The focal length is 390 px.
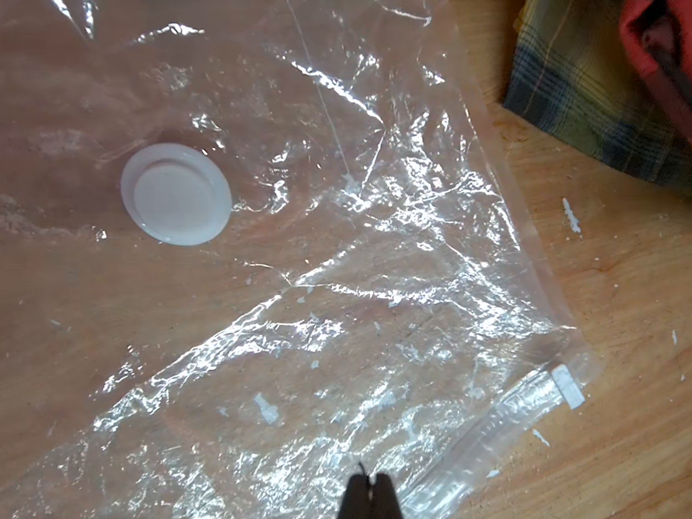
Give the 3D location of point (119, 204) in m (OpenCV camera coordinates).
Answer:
(-0.123, -0.028, 0.223)

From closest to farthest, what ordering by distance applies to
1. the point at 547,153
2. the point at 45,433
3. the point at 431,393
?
the point at 45,433, the point at 431,393, the point at 547,153

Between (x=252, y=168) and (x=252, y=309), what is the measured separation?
7.9 cm

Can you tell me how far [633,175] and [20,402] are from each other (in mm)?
433

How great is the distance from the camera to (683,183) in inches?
12.17

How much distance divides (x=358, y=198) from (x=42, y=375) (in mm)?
197

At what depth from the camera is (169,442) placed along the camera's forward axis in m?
0.226

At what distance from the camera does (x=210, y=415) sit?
0.231 meters

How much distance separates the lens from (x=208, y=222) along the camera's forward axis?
229mm

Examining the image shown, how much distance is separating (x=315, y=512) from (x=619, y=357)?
25.7 cm

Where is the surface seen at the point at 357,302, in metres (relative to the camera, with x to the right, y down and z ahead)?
(0.008, 0.026, 0.253)

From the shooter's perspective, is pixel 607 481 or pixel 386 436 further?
pixel 607 481

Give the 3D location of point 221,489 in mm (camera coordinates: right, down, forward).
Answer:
(-73, 128, 232)

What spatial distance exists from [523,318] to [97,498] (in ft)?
0.938

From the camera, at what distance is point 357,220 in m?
0.254

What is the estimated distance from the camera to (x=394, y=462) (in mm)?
255

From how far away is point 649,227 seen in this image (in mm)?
310

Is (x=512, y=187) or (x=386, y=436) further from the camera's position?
(x=512, y=187)

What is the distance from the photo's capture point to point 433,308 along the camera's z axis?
0.868 feet

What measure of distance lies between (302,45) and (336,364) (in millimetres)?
187

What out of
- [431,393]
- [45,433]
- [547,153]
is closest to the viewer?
[45,433]

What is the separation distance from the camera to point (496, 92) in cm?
28.0

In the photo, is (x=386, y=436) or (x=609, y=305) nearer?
(x=386, y=436)
